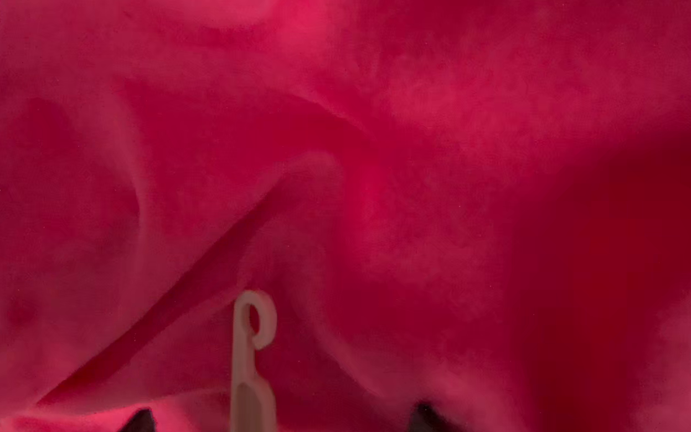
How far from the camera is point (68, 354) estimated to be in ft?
0.288

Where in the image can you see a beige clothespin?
(252, 399)

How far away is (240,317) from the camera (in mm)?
90

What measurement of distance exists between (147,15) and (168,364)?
0.084 meters

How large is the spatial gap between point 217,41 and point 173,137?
0.082ft

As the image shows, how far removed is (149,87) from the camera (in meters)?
0.089

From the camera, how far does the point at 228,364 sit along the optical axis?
9.4 cm

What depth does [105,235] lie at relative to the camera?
89 millimetres

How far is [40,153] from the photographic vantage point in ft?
0.279

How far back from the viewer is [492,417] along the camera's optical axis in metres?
0.093

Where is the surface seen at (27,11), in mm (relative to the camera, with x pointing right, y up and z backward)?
(-79, 48, -80)

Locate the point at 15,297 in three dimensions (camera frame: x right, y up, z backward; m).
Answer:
(-0.085, -0.020, -0.083)

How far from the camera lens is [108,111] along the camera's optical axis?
0.286 ft

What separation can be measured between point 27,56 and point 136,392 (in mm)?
88

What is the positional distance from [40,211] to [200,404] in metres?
0.064
